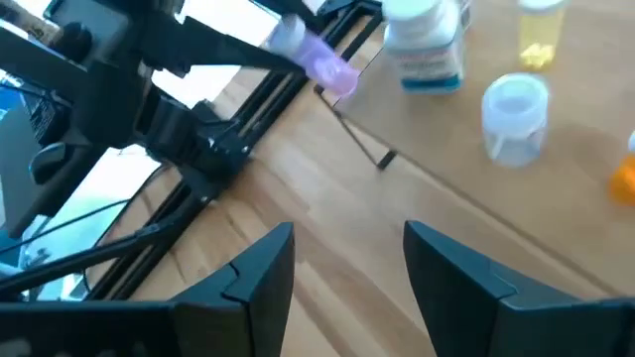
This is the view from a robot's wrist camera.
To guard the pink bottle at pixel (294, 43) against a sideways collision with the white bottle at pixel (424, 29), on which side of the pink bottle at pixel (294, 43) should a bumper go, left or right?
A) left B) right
B) right
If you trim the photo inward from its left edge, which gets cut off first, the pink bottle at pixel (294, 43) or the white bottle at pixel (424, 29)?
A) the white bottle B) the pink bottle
B) the pink bottle
